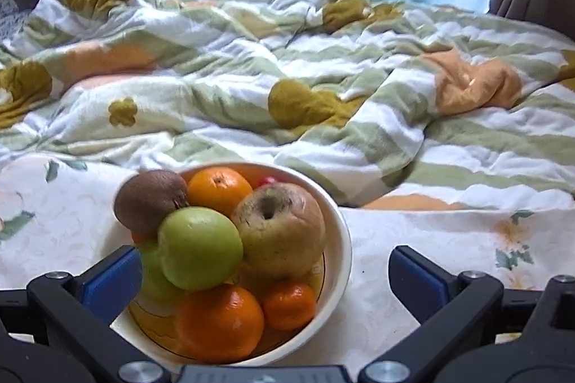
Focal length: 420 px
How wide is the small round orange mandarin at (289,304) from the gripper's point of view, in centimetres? 4
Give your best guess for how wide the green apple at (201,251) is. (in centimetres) 5
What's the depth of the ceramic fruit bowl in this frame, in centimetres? 29
